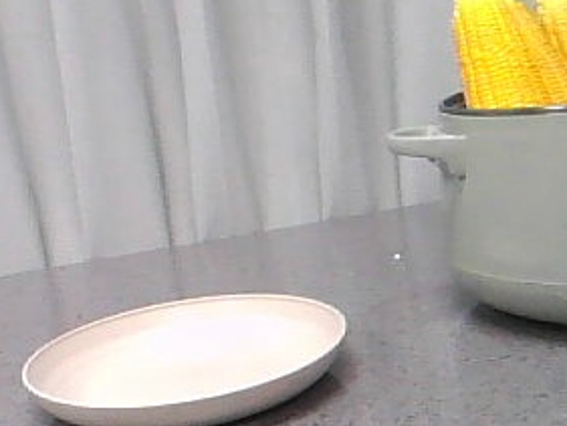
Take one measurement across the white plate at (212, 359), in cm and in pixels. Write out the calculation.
Physical size ≈ 18.8 cm
Edge pixels: (29, 390), (341, 338)
Size in the image = √((341 − 29)² + (390 − 338)²) = 316 px
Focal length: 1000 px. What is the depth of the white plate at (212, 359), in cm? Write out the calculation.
Depth = focal length × physical size / size in the image = 1000 × 18.8 / 316 = 59.5 cm
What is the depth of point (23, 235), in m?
1.031
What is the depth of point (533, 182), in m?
0.558
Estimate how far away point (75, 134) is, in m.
0.996
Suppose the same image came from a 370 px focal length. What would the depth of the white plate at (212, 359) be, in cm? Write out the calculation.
Depth = focal length × physical size / size in the image = 370 × 18.8 / 316 = 22.0 cm
